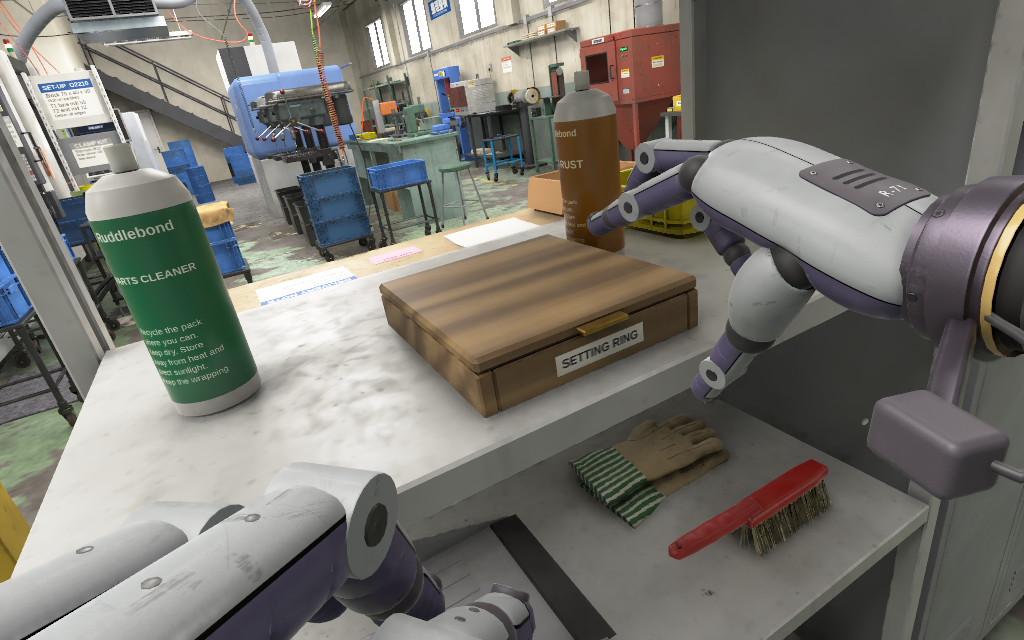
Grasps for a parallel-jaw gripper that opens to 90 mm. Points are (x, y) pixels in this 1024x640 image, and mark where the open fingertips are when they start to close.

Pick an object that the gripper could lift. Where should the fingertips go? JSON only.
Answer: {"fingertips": [[734, 501], [776, 536]]}

